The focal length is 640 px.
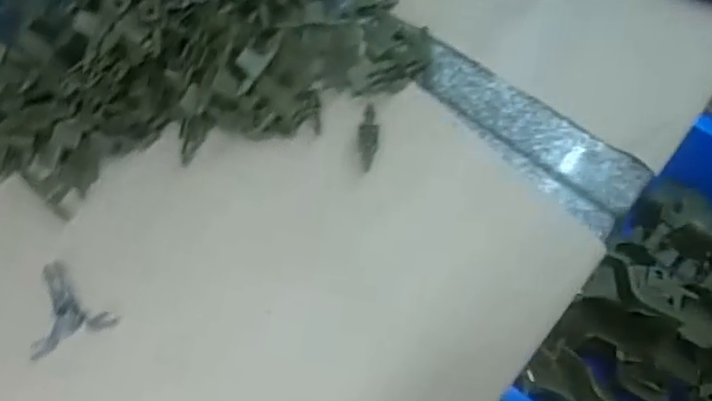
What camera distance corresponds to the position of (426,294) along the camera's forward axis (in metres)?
0.59

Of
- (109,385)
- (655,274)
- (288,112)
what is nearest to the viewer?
(109,385)

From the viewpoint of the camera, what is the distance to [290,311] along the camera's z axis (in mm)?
597

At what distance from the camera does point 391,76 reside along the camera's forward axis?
0.64 meters

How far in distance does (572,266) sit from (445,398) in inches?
6.43

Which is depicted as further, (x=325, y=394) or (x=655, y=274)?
(x=655, y=274)

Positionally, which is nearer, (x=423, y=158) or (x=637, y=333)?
(x=423, y=158)

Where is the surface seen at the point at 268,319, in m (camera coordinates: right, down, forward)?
(-0.081, 0.110, 0.593)

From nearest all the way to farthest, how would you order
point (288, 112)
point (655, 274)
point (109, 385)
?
point (109, 385) < point (288, 112) < point (655, 274)

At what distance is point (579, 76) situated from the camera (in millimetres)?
660

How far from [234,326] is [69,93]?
25.9cm

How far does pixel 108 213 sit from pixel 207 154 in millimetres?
107

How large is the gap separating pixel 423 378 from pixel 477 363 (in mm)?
50

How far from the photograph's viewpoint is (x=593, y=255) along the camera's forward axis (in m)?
0.58

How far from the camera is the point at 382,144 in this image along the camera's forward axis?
608 mm

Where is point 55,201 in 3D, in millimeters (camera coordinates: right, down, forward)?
(-282, 1, 600)

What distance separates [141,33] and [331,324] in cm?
31.0

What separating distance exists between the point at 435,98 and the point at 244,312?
10.91 inches

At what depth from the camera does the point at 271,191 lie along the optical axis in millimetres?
613

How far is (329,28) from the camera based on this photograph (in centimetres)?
64.4

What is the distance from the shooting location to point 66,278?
1.893 ft

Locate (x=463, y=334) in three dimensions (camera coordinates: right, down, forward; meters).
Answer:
(0.097, 0.120, 0.574)

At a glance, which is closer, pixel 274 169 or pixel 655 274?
pixel 274 169
